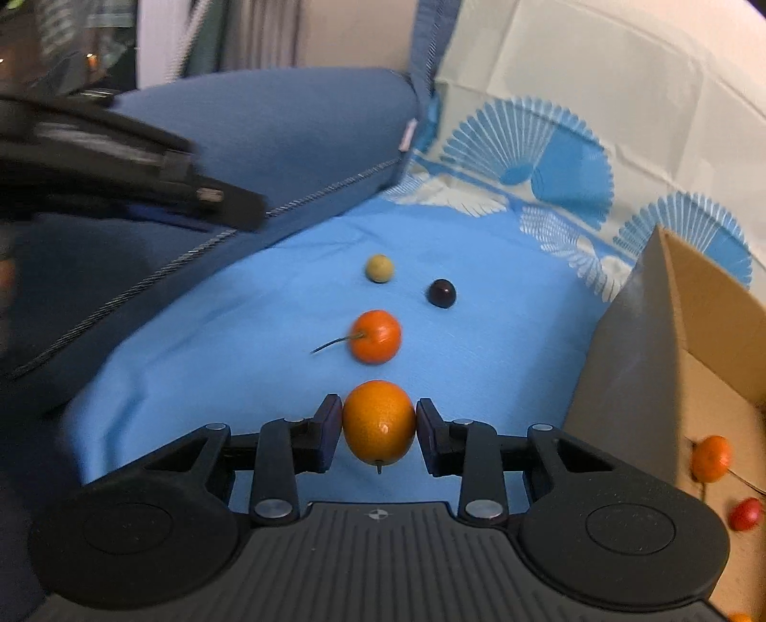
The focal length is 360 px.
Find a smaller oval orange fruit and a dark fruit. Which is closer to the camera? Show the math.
Smaller oval orange fruit: at (378, 413), depth ≈ 12.5 cm
Dark fruit: at (443, 294), depth ≈ 31.9 cm
Depths: 12.5 < 31.9
Answer: smaller oval orange fruit
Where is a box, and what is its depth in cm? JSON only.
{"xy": [674, 372], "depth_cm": 12.1}
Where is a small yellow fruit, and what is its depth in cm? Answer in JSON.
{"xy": [378, 268], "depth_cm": 32.8}
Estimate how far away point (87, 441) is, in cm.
15.7
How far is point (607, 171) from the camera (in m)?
0.41
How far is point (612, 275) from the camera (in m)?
0.42
